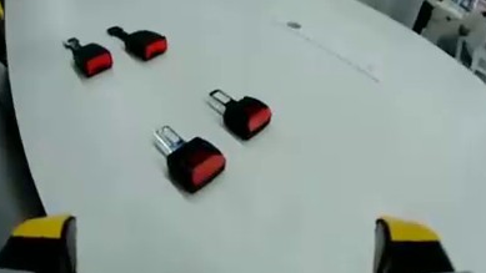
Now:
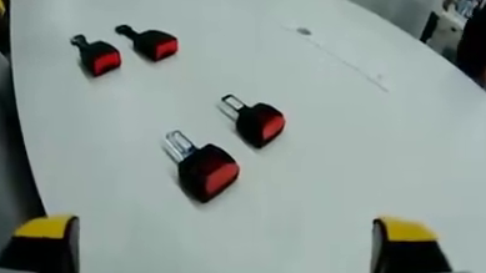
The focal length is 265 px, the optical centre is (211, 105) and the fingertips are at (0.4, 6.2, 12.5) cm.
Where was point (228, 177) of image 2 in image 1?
[214, 169]
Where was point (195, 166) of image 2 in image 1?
[183, 159]
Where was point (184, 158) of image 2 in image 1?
[172, 152]
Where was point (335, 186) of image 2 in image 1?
[325, 177]
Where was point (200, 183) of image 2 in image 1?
[188, 175]
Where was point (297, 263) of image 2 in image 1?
[289, 254]
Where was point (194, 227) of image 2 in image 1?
[186, 220]
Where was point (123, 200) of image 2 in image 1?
[116, 194]
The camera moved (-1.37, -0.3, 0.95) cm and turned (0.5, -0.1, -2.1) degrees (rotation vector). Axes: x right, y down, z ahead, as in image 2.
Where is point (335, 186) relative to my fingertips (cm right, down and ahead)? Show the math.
Same point in image 1: (325, 177)
Lens distortion: too large to triangulate
Depth by eye ≈ 28.4 cm
Right of the camera ≈ 14.9 cm
Down from the camera ≈ 9.8 cm
Offset = (right, down, depth) − fingertips = (14.9, 9.8, 28.4) − (0.4, 6.2, 12.5) = (14.5, 3.6, 15.9) cm
Would closing now pinch that exact spot? no
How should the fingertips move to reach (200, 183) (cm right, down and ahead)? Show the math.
Same point in image 1: (188, 175)
Lens distortion: too large to triangulate
Depth by eye ≈ 24.0 cm
Right of the camera ≈ -1.1 cm
Down from the camera ≈ 7.3 cm
Offset = (right, down, depth) − fingertips = (-1.1, 7.3, 24.0) − (0.4, 6.2, 12.5) = (-1.5, 1.1, 11.5) cm
Would closing now pinch that exact spot? no
